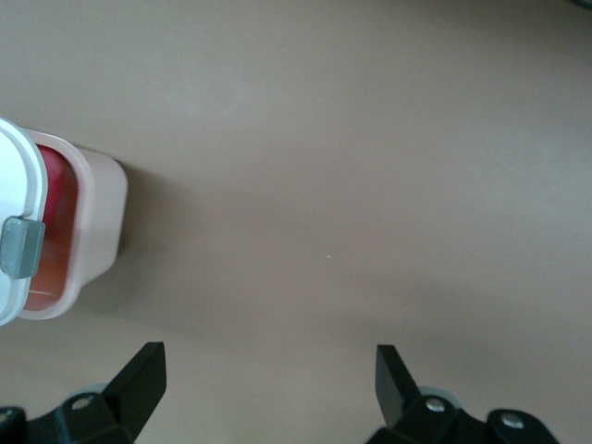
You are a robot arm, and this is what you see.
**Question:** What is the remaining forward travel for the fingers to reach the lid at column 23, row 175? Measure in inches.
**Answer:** 8.0 in.

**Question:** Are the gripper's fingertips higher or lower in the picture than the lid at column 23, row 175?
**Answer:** Lower.

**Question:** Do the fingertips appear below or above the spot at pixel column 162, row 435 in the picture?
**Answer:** Above.

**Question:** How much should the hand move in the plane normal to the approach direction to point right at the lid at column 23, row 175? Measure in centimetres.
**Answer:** 26.2 cm to the left, then 8.5 cm up.

